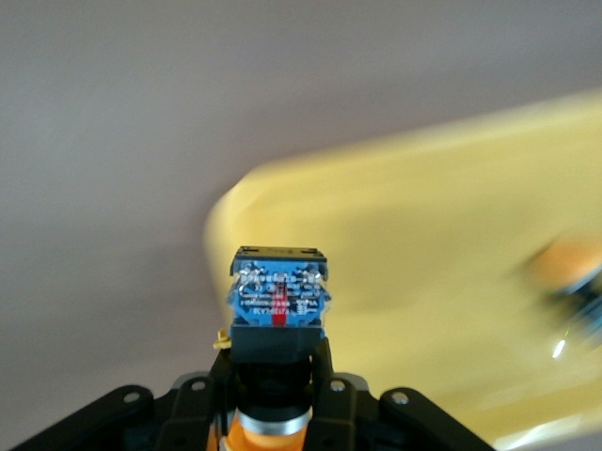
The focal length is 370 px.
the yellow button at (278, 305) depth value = 4.9 inches
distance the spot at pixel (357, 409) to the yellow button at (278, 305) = 1.6 inches
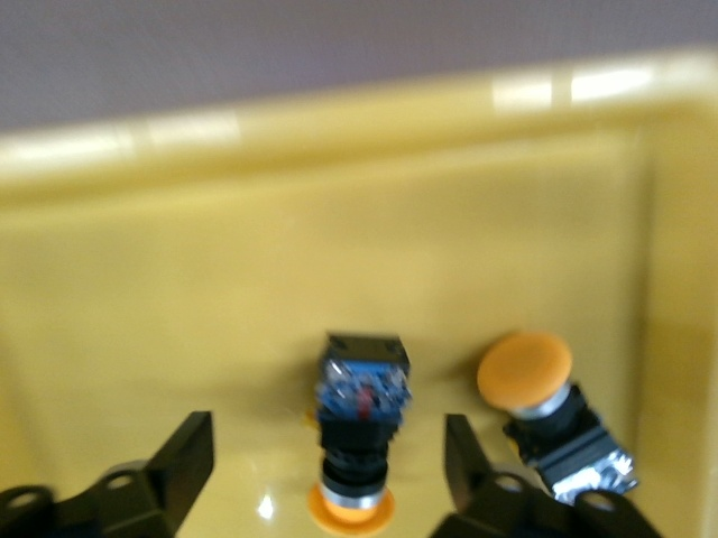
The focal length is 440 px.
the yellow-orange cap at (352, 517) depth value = 7.0 inches
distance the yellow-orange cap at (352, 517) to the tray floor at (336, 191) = 5.2 inches
